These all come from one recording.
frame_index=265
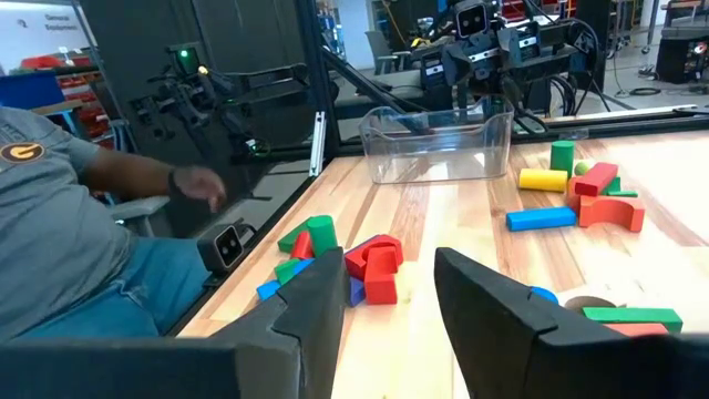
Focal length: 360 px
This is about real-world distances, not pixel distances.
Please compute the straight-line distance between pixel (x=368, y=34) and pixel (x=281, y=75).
About 133.6 in
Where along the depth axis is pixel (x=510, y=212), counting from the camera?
About 18.0 in
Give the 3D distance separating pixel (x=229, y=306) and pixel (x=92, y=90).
About 122.4 in
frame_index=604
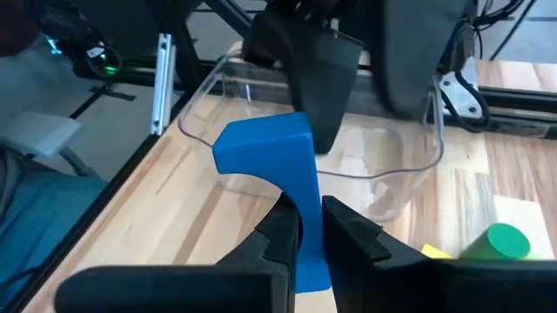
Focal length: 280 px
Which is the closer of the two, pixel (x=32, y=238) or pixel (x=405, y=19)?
Pixel (x=405, y=19)
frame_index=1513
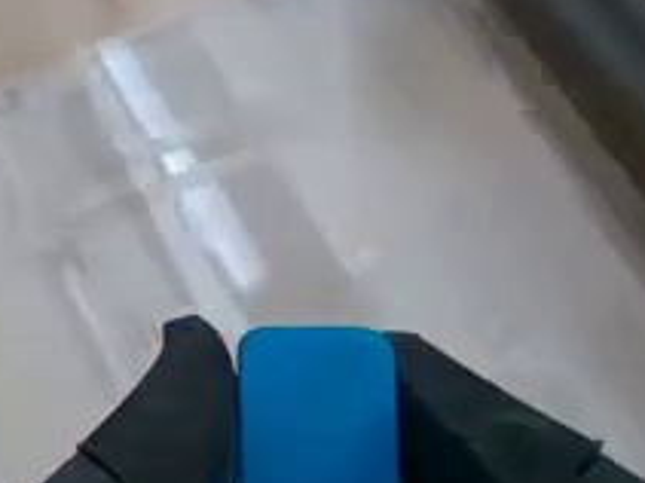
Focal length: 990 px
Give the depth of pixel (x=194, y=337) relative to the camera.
About 4.0 in
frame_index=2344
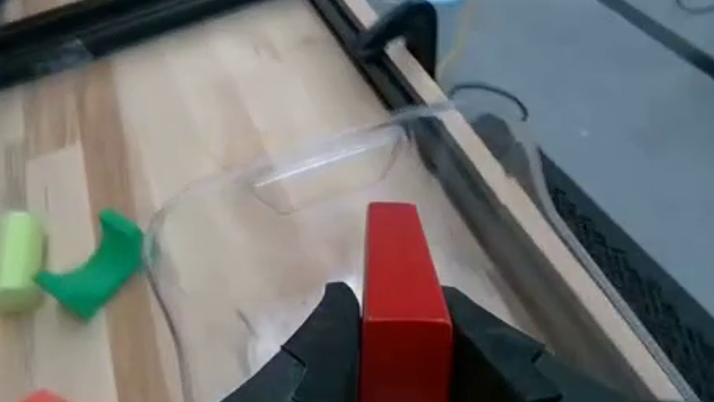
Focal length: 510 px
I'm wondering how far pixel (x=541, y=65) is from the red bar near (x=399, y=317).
About 63.6 in
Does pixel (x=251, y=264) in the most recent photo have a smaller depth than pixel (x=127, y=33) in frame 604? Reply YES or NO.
YES
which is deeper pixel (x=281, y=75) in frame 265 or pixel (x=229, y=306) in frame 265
Pixel (x=281, y=75) in frame 265
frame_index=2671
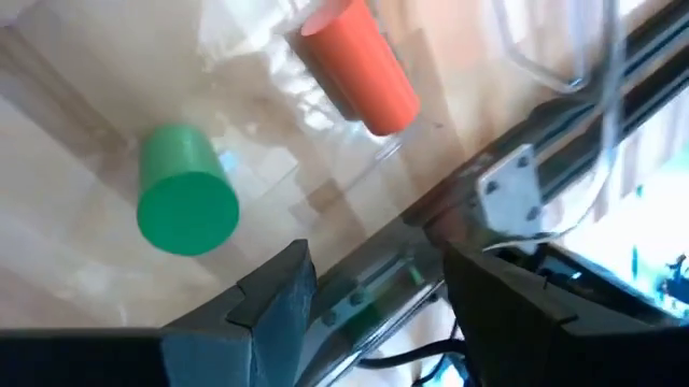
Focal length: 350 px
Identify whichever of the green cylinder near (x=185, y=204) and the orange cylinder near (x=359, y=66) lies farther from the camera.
The orange cylinder
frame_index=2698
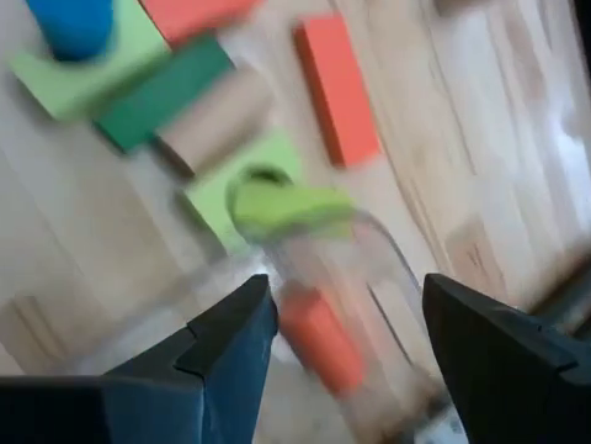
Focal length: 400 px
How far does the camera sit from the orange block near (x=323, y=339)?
About 9.1 in
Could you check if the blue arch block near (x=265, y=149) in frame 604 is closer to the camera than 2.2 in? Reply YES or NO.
NO
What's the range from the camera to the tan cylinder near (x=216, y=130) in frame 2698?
About 8.0 in
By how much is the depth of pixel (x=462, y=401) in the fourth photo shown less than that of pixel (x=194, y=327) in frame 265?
11.3 in
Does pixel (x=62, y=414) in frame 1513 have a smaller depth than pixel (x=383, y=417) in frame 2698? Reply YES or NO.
YES
